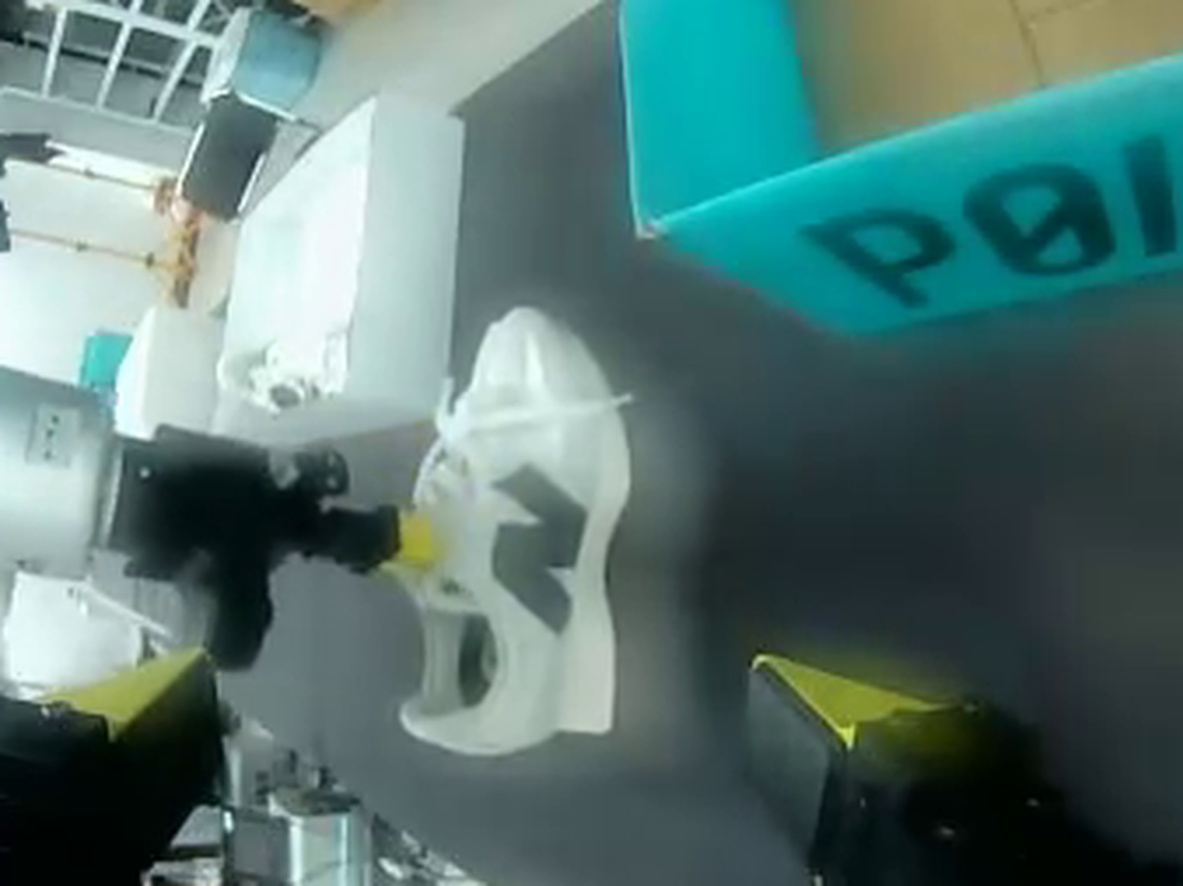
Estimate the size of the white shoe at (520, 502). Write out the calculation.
Real span ≈ 27.5 cm
Edges: (501, 752), (535, 309)
Span in the image = √((535 − 501)² + (752 − 309)²) = 444 px
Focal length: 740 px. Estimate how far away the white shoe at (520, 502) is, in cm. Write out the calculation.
Depth = focal length × real span / span in the image = 740 × 27.5 / 444 = 45.8 cm
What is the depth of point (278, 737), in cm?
84.4
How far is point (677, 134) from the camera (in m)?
0.28
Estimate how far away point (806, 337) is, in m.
0.36
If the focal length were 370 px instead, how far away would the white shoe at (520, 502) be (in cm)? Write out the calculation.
Depth = focal length × real span / span in the image = 370 × 27.5 / 444 = 22.9 cm
